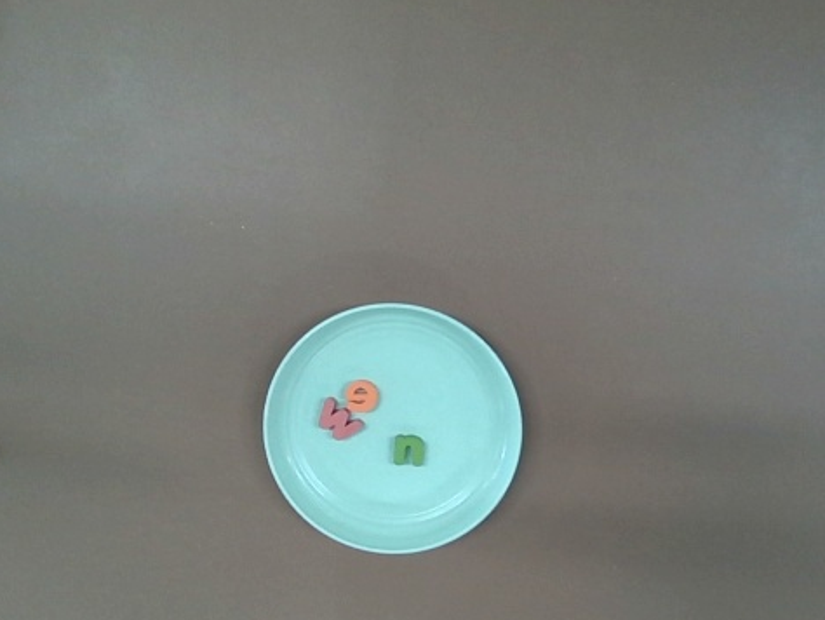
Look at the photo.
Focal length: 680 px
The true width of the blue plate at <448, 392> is 19.9 cm.
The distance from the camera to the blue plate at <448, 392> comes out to 52.6 cm.
